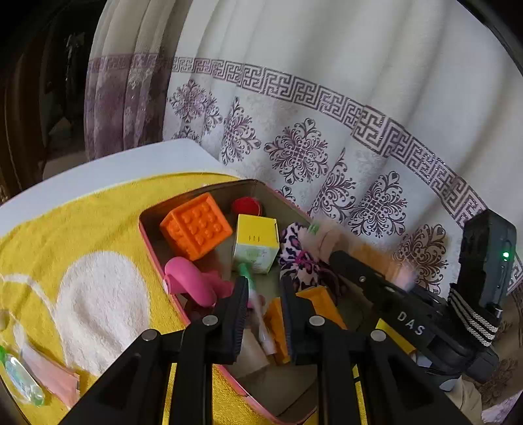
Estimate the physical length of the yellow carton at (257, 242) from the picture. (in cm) 6.4
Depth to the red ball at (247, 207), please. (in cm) 27.2
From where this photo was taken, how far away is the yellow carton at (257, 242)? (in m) 0.201
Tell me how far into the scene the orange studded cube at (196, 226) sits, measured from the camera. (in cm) 19.1
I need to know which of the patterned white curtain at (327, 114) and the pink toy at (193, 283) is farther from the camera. patterned white curtain
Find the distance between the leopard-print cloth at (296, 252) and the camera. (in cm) 22.0
